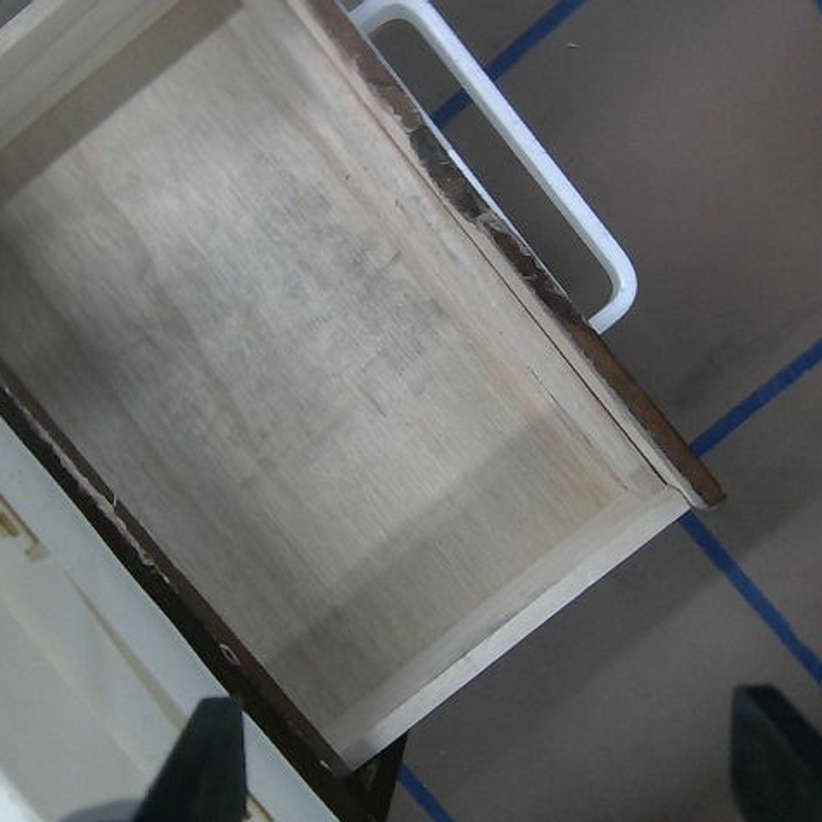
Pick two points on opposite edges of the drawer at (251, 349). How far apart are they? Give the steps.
True size ≈ 18.7 cm
Opposite edges: (71, 492), (465, 180)
Size in pixels = √((465 − 71)² + (492 − 180)²) = 503 px
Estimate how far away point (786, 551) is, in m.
0.46
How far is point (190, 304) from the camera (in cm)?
36.7
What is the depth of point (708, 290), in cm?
45.6
